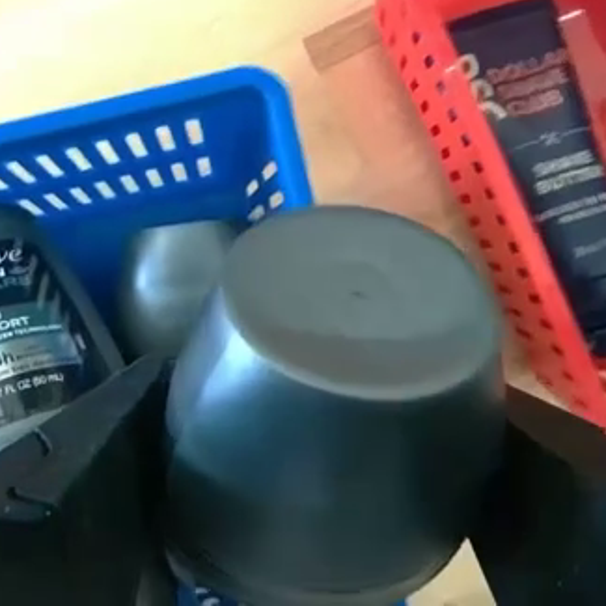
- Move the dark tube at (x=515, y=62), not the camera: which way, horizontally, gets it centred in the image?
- left
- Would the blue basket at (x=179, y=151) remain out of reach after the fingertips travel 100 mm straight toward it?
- no
